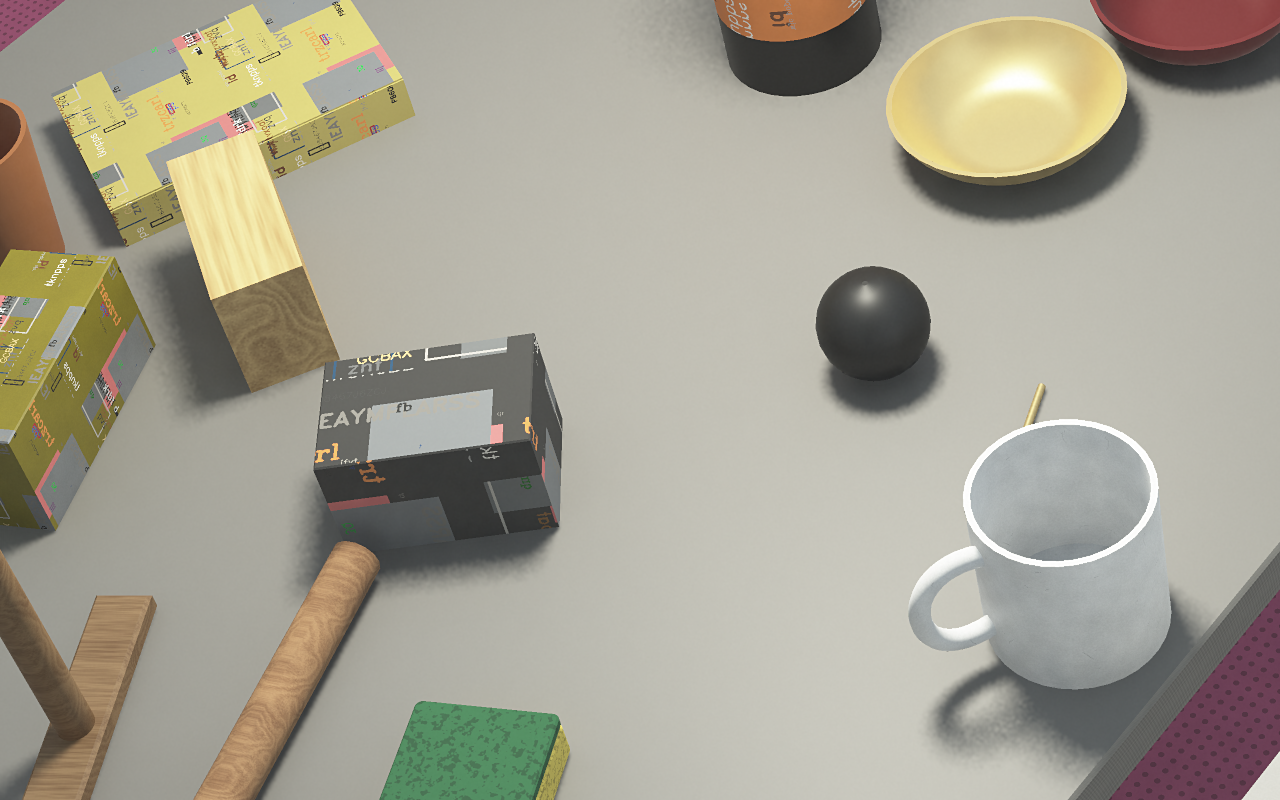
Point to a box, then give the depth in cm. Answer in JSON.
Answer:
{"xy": [61, 375], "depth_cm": 144.1}

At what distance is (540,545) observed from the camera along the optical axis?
1375 millimetres

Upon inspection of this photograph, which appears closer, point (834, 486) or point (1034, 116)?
point (834, 486)

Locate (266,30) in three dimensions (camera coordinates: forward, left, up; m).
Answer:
(1.656, 0.219, 0.217)

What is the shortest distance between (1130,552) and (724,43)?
1.613ft

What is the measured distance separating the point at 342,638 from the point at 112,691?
0.112 m

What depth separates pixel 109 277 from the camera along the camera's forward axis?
4.850ft

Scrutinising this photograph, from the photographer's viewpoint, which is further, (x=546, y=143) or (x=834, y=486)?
(x=546, y=143)

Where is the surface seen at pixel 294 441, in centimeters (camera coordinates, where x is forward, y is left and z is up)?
(145.9, 17.9, -2.1)

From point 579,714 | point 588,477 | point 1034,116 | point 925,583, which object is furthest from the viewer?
point 1034,116

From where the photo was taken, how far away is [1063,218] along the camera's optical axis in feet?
4.779

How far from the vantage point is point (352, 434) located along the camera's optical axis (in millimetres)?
1361

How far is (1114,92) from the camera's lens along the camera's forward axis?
147.9 cm

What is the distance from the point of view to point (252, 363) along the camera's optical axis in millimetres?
1476

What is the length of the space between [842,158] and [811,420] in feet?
0.625

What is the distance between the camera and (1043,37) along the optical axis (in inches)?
59.85

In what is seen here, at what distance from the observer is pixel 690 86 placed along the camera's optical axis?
158.8cm

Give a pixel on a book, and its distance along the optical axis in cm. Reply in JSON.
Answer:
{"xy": [228, 90], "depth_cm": 162.5}

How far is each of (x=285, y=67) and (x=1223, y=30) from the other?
0.531 m
